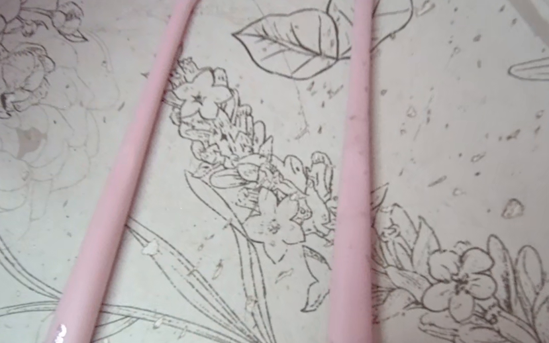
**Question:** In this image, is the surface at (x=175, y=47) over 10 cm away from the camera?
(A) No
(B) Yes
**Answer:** B

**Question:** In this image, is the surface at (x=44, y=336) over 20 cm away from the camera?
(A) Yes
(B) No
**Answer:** B

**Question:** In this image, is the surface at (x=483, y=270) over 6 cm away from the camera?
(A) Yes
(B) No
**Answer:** A

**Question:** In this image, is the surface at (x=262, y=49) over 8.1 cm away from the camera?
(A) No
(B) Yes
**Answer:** B

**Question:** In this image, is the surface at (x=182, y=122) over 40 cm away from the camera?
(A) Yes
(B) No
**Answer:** B

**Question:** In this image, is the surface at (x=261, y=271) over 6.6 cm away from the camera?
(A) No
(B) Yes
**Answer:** B

